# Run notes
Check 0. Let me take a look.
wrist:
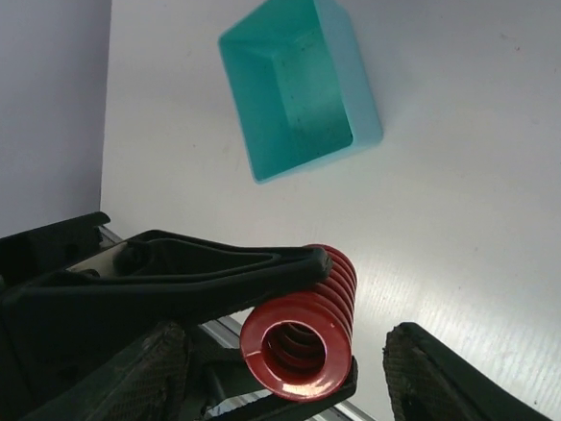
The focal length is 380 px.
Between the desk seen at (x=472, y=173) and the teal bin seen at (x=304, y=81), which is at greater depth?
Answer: the teal bin
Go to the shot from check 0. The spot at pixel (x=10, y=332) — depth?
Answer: 9.8 centimeters
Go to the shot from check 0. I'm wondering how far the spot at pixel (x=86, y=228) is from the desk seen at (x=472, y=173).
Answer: 27.6 centimeters
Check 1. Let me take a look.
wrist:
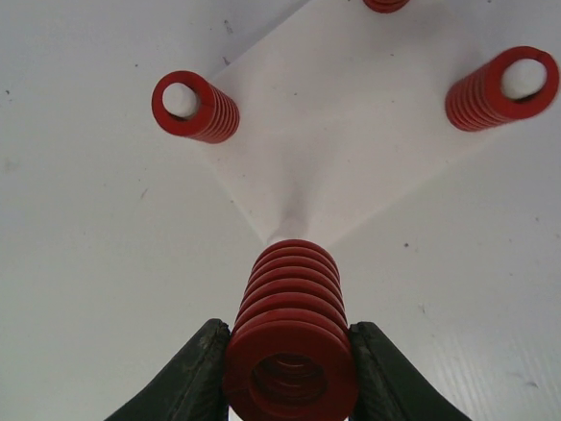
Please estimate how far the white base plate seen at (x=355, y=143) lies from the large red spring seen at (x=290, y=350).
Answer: 16.4 centimeters
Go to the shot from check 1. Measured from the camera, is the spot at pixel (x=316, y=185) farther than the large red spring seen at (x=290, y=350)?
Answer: yep
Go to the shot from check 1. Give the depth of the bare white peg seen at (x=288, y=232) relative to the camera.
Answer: 22.6 centimeters
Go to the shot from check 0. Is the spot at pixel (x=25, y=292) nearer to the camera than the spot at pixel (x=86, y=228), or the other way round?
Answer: the spot at pixel (x=25, y=292)
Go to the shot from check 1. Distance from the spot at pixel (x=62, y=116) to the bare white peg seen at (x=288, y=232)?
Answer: 16.9 centimeters
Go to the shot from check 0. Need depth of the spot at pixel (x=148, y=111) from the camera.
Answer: 53.3 centimeters
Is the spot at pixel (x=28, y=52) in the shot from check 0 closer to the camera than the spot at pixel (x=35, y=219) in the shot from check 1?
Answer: nope
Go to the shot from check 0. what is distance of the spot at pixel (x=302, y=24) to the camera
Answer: 34.5 centimeters
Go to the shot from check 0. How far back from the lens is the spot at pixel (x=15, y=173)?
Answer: 56.3 centimeters
